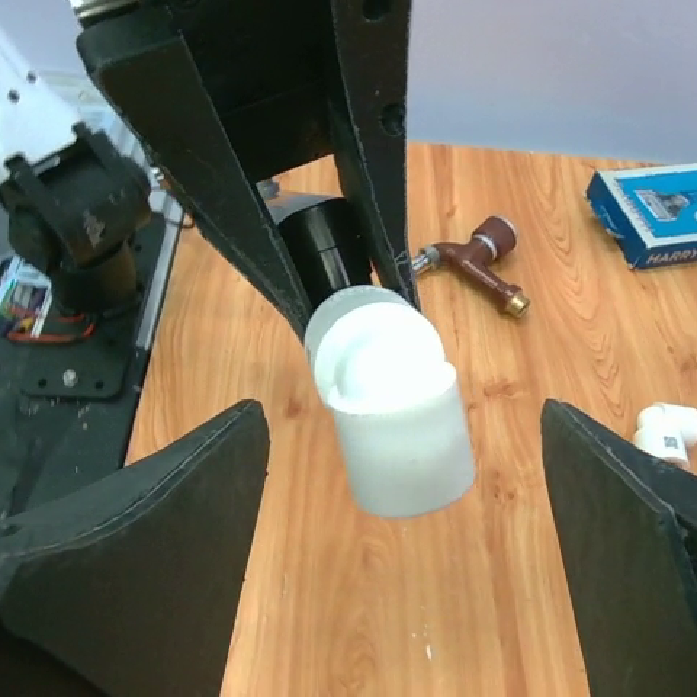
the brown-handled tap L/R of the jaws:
Right.
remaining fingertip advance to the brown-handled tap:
0.341 m.
